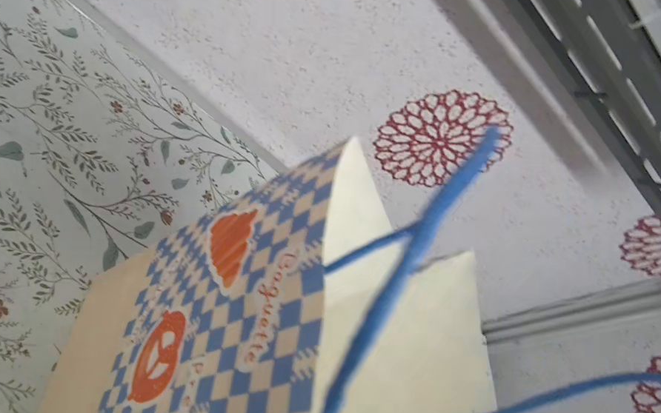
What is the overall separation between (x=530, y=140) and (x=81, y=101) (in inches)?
22.67

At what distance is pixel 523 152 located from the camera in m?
0.763

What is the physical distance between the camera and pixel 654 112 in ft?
2.064

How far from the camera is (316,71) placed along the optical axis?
65.2 centimetres

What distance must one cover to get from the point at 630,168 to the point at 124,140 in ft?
1.768

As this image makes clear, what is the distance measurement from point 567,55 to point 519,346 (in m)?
0.680

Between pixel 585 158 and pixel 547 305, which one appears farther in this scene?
pixel 547 305

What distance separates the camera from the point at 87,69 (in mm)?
491

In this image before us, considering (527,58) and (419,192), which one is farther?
(419,192)

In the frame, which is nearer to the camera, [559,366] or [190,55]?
[190,55]

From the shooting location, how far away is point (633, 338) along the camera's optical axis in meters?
0.973

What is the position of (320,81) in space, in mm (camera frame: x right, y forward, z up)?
(-20, 665, 152)

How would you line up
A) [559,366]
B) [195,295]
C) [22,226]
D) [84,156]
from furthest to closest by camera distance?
[559,366] > [84,156] > [22,226] > [195,295]

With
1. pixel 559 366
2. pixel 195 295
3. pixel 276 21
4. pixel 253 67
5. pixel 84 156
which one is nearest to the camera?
pixel 195 295

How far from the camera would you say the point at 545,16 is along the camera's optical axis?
1.632 feet

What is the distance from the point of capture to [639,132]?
0.597 metres

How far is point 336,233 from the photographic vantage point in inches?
9.08

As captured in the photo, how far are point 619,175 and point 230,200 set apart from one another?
1.746 ft

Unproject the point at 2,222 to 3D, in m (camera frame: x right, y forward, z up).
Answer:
(-0.269, 0.359, -0.013)

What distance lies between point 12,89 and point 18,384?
9.86 inches

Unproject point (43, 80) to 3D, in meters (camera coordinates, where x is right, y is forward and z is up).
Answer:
(-0.282, 0.440, 0.118)

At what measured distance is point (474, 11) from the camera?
23.75 inches

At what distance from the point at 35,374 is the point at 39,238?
10.7 centimetres
